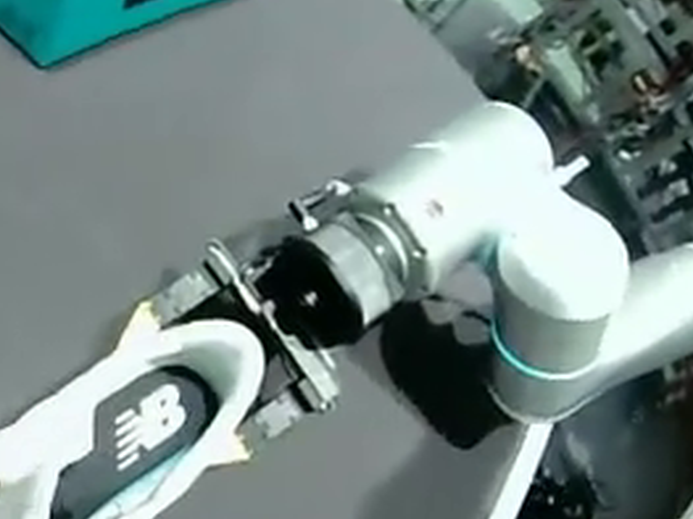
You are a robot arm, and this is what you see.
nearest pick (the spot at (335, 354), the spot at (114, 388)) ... The spot at (114, 388)
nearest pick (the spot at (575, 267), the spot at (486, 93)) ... The spot at (575, 267)
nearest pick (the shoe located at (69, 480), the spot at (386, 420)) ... The shoe located at (69, 480)
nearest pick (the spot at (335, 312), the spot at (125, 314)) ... The spot at (335, 312)
